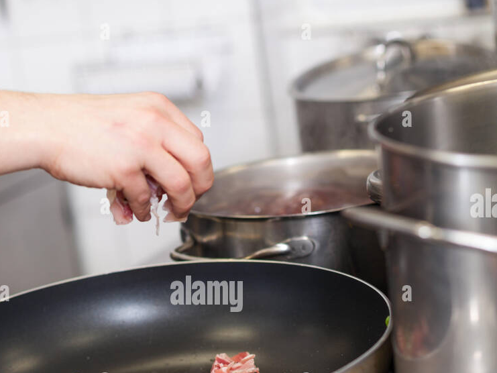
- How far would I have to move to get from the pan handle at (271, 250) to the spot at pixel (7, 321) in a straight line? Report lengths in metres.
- 0.3m
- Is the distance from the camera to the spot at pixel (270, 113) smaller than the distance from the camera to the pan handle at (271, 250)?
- no
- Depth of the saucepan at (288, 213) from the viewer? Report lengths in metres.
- 1.5m
